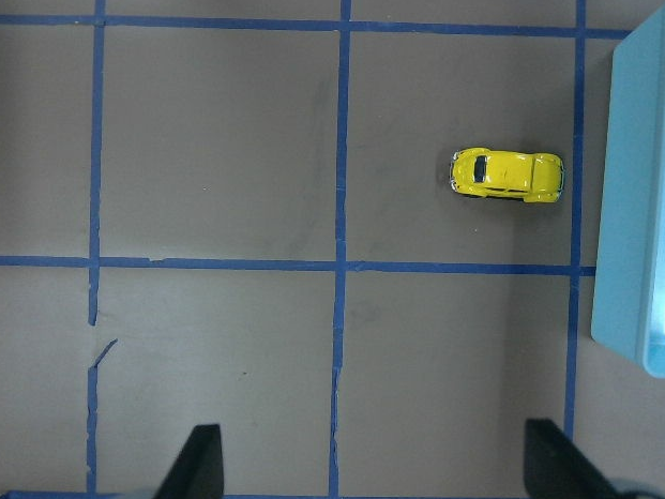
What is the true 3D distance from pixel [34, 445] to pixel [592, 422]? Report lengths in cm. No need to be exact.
about 57 cm
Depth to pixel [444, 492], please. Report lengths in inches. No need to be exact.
about 20 in
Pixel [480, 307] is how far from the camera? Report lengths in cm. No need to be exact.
about 51 cm
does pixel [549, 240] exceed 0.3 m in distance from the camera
yes
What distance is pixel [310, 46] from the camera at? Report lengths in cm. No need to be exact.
about 50 cm
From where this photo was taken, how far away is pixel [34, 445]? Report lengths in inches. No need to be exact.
about 20 in
